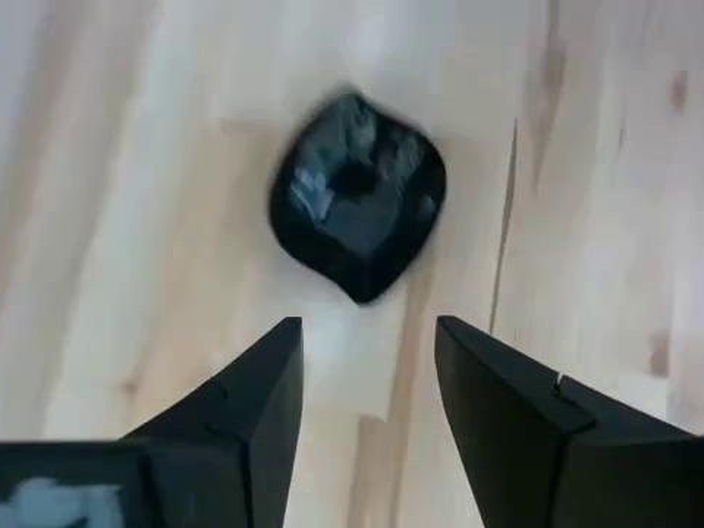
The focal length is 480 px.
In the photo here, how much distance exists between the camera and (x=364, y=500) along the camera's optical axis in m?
0.232

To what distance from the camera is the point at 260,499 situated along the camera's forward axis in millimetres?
67

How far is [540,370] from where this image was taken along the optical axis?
79 millimetres

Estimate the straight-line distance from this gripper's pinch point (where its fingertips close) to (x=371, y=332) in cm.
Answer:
13.8

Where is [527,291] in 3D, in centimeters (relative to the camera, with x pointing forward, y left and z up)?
(24.6, -8.9, -1.4)

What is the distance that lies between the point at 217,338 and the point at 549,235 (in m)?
0.181

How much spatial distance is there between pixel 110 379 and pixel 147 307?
0.138 feet

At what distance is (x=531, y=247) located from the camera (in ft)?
0.818

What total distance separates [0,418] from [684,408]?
1.145 ft

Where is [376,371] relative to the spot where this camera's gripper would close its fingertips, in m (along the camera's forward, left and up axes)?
(0.133, -0.006, -0.037)

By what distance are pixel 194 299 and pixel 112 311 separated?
47mm

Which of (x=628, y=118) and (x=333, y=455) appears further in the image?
(x=628, y=118)

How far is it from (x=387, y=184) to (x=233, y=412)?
17.4 centimetres

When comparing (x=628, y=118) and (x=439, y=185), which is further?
(x=628, y=118)

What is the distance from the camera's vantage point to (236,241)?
258mm

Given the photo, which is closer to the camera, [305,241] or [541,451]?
[541,451]

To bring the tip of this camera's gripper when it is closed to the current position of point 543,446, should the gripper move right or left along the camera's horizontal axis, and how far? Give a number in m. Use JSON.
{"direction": "right", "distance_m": 0.019}

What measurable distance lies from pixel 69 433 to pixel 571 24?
35.4cm

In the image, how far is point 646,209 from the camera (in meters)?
0.249

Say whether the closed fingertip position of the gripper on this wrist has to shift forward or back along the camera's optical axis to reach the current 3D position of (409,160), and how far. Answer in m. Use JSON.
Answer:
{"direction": "forward", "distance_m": 0.119}

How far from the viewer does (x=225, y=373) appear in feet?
0.247

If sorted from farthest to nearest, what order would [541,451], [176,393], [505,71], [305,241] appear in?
[505,71] > [176,393] > [305,241] > [541,451]

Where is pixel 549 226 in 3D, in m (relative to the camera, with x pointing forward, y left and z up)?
(0.251, -0.102, 0.019)

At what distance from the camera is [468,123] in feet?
0.861

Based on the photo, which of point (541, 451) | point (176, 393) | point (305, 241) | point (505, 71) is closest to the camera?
point (541, 451)

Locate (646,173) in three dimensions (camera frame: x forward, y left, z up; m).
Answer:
(0.253, -0.154, 0.047)

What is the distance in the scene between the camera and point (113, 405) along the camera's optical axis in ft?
0.808
